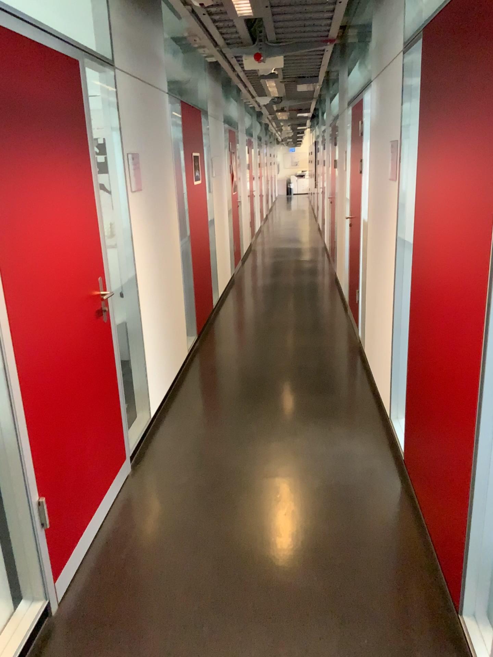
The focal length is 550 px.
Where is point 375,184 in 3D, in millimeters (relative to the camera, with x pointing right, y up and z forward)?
(897, 946, 3797)

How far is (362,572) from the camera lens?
7.33 feet

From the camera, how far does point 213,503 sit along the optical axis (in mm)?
2742

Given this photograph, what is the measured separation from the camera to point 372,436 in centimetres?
333

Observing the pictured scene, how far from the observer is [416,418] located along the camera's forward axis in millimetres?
2607

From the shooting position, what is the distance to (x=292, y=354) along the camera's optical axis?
4824 mm

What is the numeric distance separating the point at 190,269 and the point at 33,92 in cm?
295

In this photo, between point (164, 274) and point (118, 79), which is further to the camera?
point (164, 274)

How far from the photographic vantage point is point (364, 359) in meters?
4.45

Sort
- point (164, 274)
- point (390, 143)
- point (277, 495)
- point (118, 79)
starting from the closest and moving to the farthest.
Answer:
point (277, 495) → point (118, 79) → point (390, 143) → point (164, 274)

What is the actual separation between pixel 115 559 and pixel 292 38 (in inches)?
121

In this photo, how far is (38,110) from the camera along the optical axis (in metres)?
2.03

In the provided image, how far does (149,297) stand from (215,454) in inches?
42.7

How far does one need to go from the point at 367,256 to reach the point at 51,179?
8.72 ft

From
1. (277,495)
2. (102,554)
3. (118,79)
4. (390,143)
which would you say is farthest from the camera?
(390,143)

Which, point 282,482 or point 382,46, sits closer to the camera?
point 282,482

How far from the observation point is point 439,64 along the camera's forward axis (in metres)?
2.02

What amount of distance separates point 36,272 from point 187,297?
2859mm

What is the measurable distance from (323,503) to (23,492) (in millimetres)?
1430

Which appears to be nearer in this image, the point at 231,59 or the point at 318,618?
the point at 318,618

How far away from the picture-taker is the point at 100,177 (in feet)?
8.83

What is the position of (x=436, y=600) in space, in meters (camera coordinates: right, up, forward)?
(0.72, -1.06, 2.08)

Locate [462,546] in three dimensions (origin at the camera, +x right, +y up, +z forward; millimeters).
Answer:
(739, -768, 1867)
